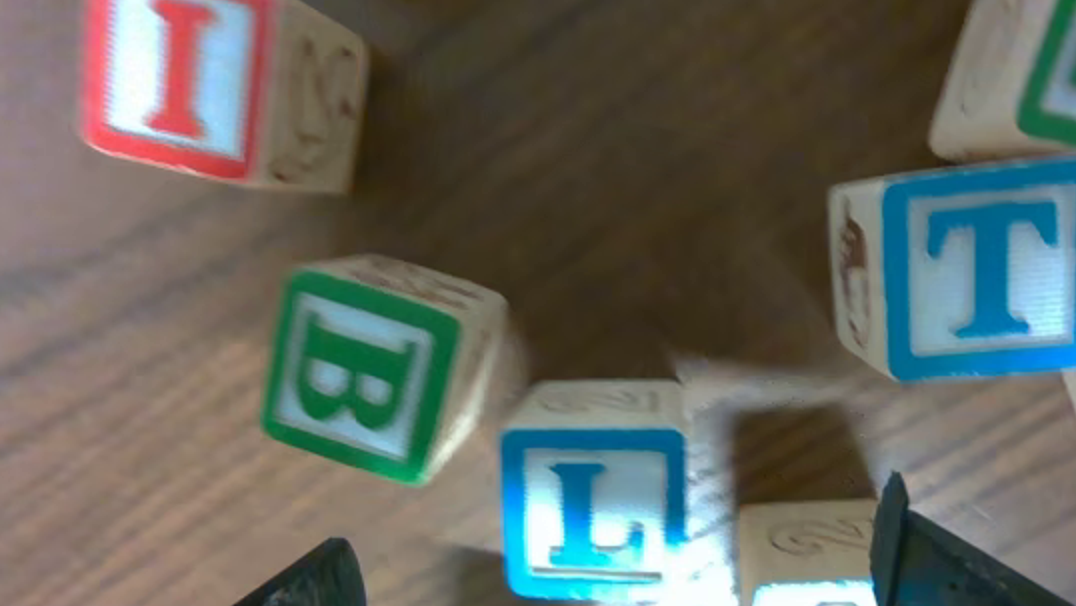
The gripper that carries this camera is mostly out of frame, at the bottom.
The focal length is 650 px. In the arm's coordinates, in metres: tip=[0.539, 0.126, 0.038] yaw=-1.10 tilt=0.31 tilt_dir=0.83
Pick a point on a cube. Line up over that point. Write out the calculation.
Cube: at (593, 439)
Where the gripper would land: (611, 556)
Error right in the image ≈ -0.003 m
Error up in the image ≈ 0.020 m
Image right, in the arm's axes = (cos(yaw), sin(yaw)) = (cos(-1.10), sin(-1.10)) = (0.454, -0.891)
Image up, in the arm's axes = (-sin(yaw), cos(yaw)) = (0.891, 0.454)
Move = error right * image right + error up * image up = -0.003 * (0.454, -0.891) + 0.020 * (0.891, 0.454) = (0.016, 0.012) m
Goal = tip + move = (0.539, 0.126) + (0.016, 0.012) = (0.555, 0.138) m
Distance to move = sqrt(0.016^2 + 0.012^2) = 0.02000 m
Lined up already (within 0.02 m)? 0.02000 >= 0.02, so no
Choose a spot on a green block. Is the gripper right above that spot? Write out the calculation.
Green block: at (365, 343)
Where the gripper would land: (611, 556)
Error right in the image ≈ -0.039 m
Error up in the image ≈ 0.034 m
Image right, in the arm's axes = (cos(yaw), sin(yaw)) = (cos(-1.10), sin(-1.10)) = (0.454, -0.891)
Image up, in the arm's axes = (-sin(yaw), cos(yaw)) = (0.891, 0.454)
Move = error right * image right + error up * image up = -0.039 * (0.454, -0.891) + 0.034 * (0.891, 0.454) = (0.013, 0.050) m
Goal = tip + move = (0.539, 0.126) + (0.013, 0.050) = (0.552, 0.176) m
Distance to move = sqrt(0.013^2 + 0.050^2) = 0.052 m
Lined up (within 0.02 m)? 0.052 >= 0.02, so no
